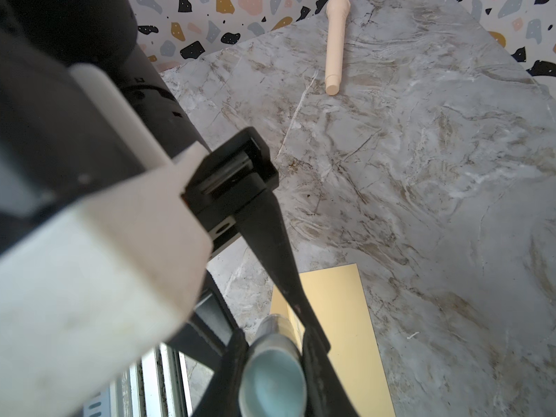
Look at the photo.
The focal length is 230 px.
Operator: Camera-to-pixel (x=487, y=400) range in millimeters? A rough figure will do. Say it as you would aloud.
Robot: Two hundred eighty-six millimetres.
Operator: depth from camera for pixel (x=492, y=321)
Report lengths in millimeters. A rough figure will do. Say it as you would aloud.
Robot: Three hundred eleven millimetres.
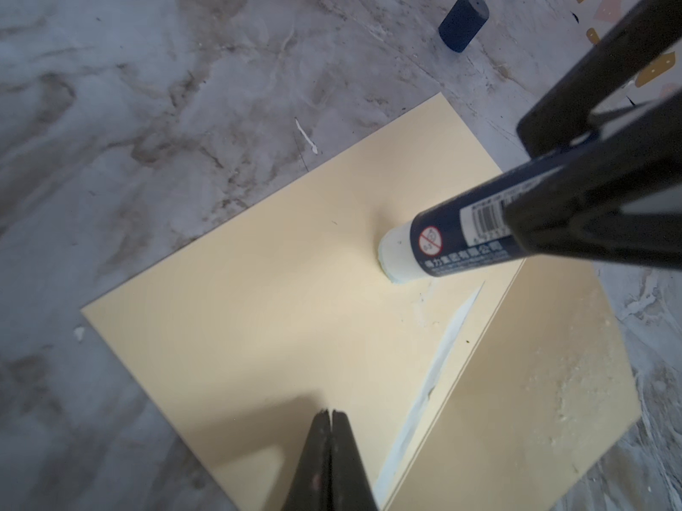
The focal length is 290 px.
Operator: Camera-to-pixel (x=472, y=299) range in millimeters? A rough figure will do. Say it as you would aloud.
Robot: One hundred forty-seven millimetres.
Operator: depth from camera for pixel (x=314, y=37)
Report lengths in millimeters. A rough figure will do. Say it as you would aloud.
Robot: One hundred sixty-four millimetres.
